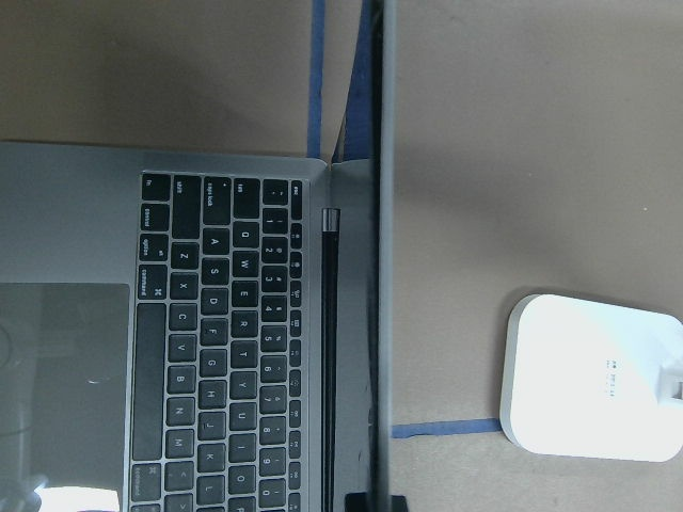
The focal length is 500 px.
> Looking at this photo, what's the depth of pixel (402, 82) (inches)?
15 inches.
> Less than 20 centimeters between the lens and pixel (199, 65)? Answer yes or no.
No.
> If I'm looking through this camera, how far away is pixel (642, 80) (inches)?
18 inches.
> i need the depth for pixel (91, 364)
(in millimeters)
305 millimeters.
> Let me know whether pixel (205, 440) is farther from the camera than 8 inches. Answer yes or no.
Yes.
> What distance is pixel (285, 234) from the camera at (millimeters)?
344 millimeters.
